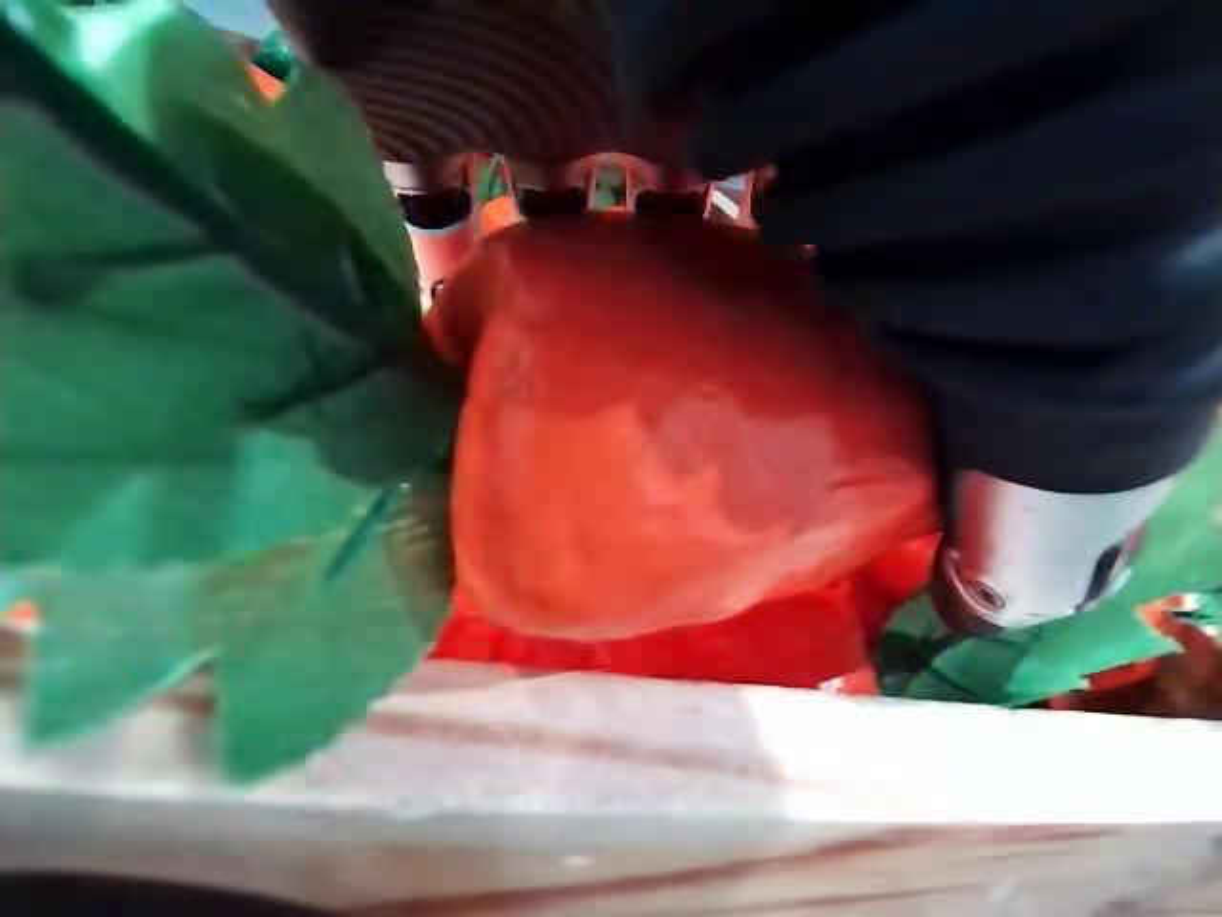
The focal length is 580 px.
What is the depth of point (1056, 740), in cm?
6.2
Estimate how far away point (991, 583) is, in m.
0.082
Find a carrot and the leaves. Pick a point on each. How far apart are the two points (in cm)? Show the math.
Carrot: pixel (669, 459), depth ≈ 7.6 cm
Leaves: pixel (172, 363), depth ≈ 4.9 cm
Gap across the image ≈ 4.5 cm
Depth gap = 7.6 − 4.9 = 2.7 cm
Straight-line distance = √(gap across the image² + depth gap²) = √(4.5² + 2.7²) = 5.2 cm
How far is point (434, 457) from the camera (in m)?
0.077
